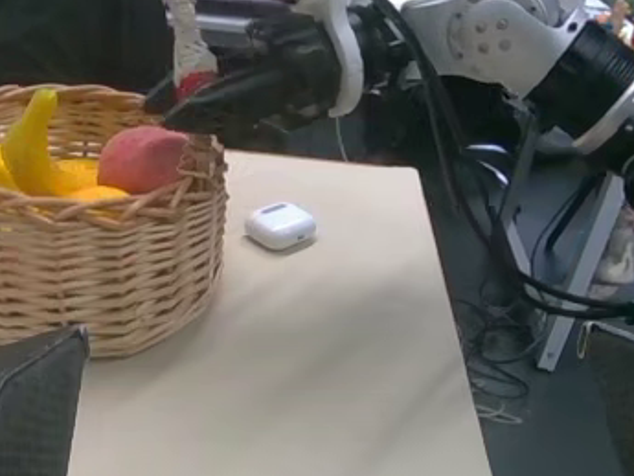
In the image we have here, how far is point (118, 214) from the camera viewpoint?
365 mm

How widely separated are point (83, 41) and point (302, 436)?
57.4 cm

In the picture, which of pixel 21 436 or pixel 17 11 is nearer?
pixel 21 436

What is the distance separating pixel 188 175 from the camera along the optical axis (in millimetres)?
399

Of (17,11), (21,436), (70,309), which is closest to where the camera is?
(21,436)

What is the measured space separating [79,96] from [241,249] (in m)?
0.167

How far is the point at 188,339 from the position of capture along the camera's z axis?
44.0 cm

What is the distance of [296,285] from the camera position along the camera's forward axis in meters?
0.518

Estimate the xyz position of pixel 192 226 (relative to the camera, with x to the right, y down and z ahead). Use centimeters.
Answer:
(-7.1, -0.6, 40.6)

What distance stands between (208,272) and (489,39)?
210mm

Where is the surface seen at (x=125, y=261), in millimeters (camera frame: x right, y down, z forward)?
(-102, 13, 381)

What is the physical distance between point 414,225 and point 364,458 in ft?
0.942

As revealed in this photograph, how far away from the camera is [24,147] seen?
0.434 metres

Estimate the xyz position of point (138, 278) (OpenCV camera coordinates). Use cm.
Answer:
(-9.8, 2.2, 39.1)

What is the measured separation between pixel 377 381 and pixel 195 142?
17.8cm

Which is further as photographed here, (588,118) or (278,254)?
(278,254)

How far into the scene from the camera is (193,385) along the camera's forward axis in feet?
1.331

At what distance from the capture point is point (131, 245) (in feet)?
1.242

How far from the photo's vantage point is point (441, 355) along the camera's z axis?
18.65 inches

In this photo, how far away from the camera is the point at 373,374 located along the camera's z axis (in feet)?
1.459

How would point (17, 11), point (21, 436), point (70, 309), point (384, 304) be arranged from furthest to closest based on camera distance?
point (17, 11)
point (384, 304)
point (70, 309)
point (21, 436)

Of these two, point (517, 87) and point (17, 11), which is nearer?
point (517, 87)

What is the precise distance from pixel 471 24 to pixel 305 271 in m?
0.218
